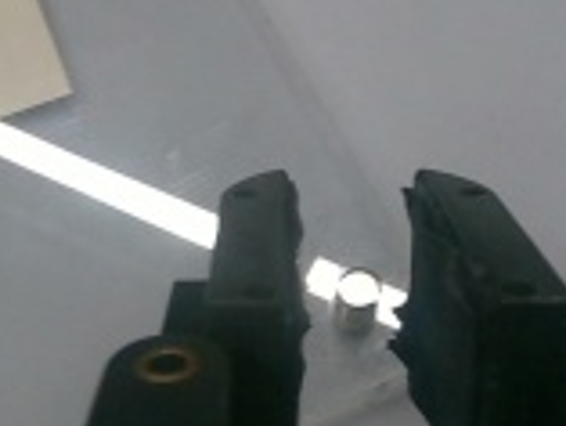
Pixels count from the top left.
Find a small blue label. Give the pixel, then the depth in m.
not in view
